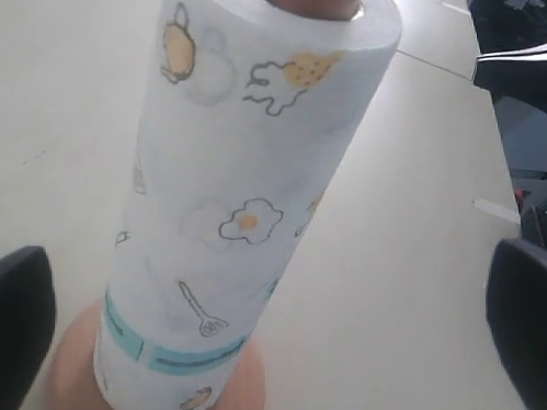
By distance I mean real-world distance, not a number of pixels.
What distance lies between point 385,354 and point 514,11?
89.7 centimetres

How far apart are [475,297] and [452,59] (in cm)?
47.0

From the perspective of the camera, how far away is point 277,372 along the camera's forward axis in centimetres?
37.2

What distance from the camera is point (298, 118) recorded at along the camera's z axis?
6.28 inches

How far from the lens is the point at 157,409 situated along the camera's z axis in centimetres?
28.5

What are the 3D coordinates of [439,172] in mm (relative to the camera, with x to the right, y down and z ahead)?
(183, -36, 596)

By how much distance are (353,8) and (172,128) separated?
0.224 ft

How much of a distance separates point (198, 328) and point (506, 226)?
0.430m

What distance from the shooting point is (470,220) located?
555mm

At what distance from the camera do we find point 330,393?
1.224 ft

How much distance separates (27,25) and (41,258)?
511 millimetres

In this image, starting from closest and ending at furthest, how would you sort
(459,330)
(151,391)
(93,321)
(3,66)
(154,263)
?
(154,263) → (151,391) → (93,321) → (459,330) → (3,66)

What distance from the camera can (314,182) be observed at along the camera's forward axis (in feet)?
0.621

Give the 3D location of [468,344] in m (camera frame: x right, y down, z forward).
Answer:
(0.154, 0.110, 0.441)

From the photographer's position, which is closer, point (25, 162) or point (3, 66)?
point (25, 162)

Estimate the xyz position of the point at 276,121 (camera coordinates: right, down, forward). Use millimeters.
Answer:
(1, -25, 159)

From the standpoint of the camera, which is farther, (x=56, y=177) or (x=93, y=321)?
(x=56, y=177)

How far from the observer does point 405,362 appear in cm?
41.0

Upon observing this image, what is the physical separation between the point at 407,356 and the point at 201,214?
27.9 cm

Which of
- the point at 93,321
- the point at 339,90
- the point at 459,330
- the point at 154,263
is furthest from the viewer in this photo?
the point at 459,330

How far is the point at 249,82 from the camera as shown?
151 millimetres

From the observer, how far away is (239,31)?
0.142m

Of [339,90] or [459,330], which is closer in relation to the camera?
[339,90]
